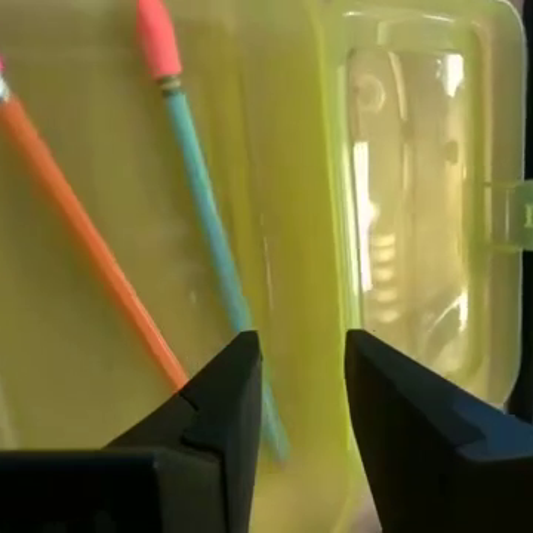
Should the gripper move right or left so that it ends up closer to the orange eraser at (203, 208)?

left

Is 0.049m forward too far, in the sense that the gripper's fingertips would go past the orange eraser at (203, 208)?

no

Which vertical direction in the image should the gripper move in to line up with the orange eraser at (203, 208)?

up

